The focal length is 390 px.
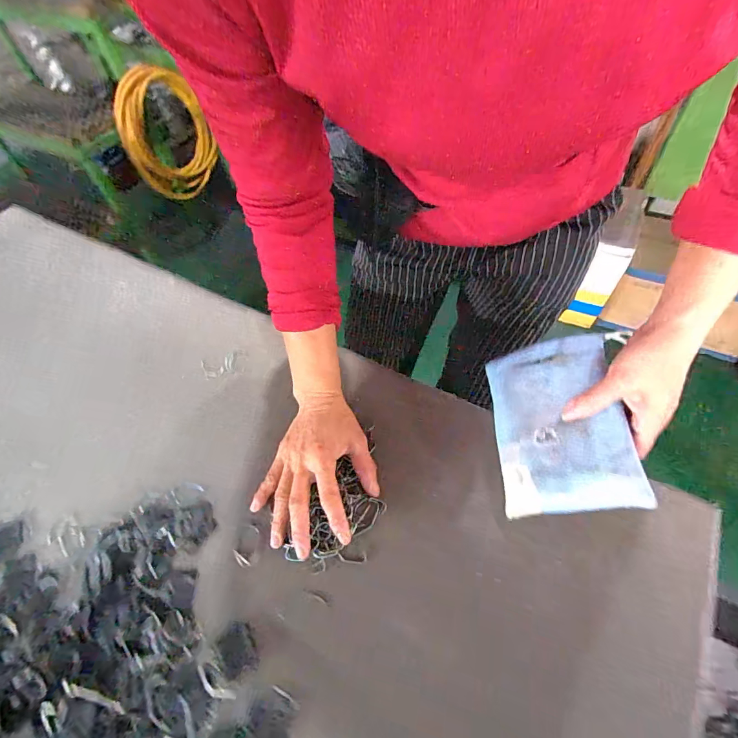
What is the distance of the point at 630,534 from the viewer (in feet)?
1.195

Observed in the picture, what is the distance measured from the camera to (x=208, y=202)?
158.0 cm

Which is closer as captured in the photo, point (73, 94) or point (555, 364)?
point (555, 364)

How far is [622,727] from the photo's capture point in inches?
11.56

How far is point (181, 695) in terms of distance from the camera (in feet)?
1.011

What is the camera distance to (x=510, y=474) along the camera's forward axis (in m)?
0.370

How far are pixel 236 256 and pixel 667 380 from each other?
1.724 m

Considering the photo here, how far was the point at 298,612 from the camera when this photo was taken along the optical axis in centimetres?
34.4

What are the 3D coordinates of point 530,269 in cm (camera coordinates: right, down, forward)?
(20.5, -12.6, 49.3)

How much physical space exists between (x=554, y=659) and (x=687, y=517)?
0.177 m

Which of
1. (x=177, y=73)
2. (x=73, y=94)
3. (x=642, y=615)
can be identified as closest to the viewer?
(x=642, y=615)

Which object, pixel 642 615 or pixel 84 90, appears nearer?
pixel 642 615

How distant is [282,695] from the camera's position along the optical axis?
31.1cm

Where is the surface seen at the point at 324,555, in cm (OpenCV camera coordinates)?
(-4.2, 17.5, 36.6)

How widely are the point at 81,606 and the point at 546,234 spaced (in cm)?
61.9

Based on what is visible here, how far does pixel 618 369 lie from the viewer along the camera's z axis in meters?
0.333

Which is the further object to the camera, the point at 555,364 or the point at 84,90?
the point at 84,90

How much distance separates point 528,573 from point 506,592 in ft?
0.092

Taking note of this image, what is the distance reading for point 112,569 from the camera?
14.33 inches

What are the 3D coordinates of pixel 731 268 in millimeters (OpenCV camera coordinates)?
(280, -78, 300)

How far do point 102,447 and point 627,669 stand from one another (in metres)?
0.571

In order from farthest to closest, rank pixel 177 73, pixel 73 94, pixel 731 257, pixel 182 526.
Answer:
1. pixel 73 94
2. pixel 177 73
3. pixel 182 526
4. pixel 731 257

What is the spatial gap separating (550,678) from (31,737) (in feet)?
1.321
